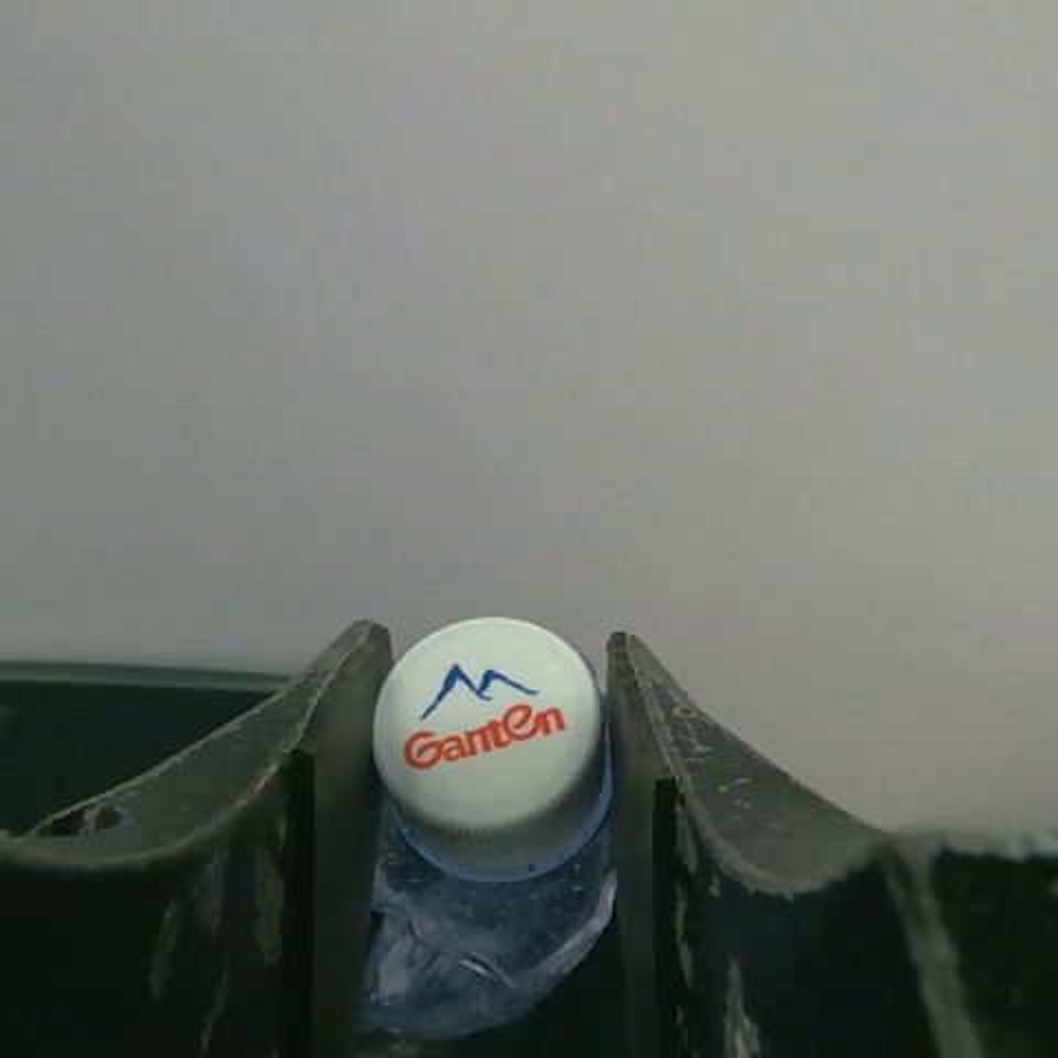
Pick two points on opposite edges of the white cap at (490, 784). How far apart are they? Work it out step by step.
Physical size: about 3.4 cm
Edges: (490, 618), (490, 876)
Apparent size = 876 - 618 = 258 px
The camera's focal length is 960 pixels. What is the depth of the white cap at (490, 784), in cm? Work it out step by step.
Distance = focal length * physical size / apparent size = 960 * 3.4 / 258 = 12.7 cm
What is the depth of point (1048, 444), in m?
0.466
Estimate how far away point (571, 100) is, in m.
0.309
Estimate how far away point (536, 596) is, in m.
0.416
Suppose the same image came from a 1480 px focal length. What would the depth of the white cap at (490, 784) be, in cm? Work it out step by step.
Distance = focal length * physical size / apparent size = 1480 * 3.4 / 258 = 19.5 cm
